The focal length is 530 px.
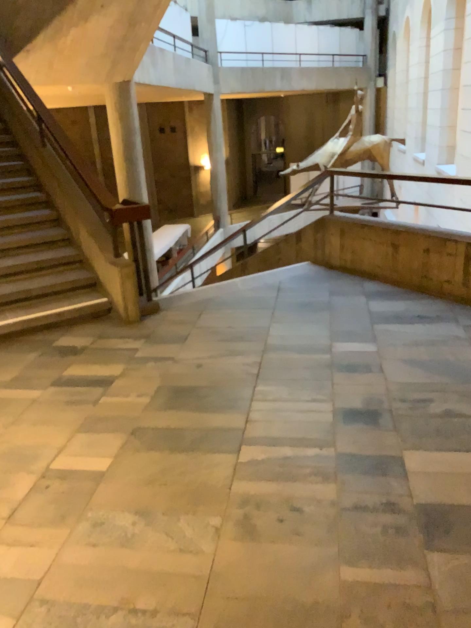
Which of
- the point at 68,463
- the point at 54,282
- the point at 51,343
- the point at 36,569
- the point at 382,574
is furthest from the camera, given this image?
the point at 54,282

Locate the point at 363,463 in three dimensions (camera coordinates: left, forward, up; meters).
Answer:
(-0.58, 2.39, -0.71)

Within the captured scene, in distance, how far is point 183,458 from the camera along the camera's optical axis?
2527mm

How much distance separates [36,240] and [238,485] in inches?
138

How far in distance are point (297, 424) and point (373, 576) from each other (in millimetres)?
986

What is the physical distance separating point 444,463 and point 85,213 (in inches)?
141

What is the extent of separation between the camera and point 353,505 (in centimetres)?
214

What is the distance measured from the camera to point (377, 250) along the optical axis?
4875 mm

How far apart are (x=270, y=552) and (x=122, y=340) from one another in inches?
91.9

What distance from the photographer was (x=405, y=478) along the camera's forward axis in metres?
2.28

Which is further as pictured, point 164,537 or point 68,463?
point 68,463

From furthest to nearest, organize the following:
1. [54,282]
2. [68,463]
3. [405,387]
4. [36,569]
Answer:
1. [54,282]
2. [405,387]
3. [68,463]
4. [36,569]

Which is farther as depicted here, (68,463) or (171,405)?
(171,405)

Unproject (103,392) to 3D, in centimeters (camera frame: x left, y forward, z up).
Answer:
(80, 321, -52)

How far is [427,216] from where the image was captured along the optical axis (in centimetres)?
442

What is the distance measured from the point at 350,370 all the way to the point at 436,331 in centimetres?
87

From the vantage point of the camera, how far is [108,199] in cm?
439

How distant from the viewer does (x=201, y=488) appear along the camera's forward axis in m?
2.31

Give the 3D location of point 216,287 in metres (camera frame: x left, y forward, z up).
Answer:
(0.18, 4.99, 0.19)

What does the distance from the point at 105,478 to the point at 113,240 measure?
2.51 m

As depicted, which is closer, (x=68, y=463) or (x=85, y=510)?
(x=85, y=510)

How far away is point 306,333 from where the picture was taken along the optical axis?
12.7 feet

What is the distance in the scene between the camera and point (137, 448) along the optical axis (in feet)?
8.63
